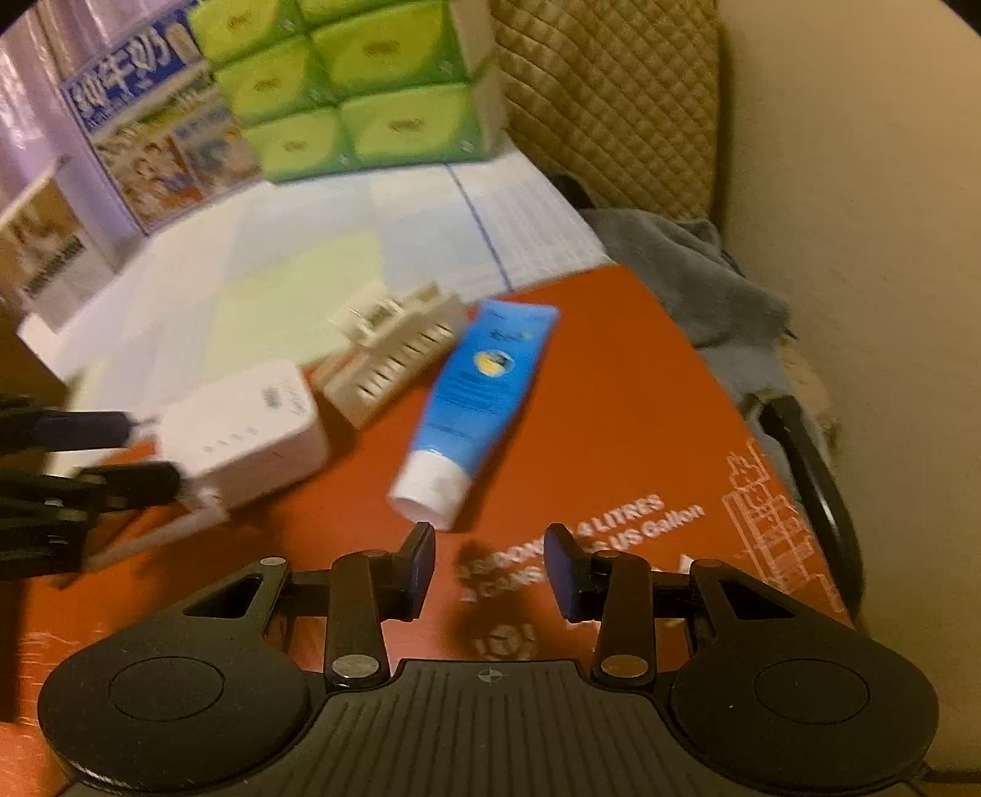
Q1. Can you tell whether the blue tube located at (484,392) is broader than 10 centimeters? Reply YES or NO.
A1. NO.

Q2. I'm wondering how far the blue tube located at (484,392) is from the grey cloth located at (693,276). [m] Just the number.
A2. 0.418

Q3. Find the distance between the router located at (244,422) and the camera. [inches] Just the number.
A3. 8.0

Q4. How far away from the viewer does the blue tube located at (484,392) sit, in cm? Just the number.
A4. 22.2

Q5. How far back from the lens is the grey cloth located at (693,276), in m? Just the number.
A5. 0.508

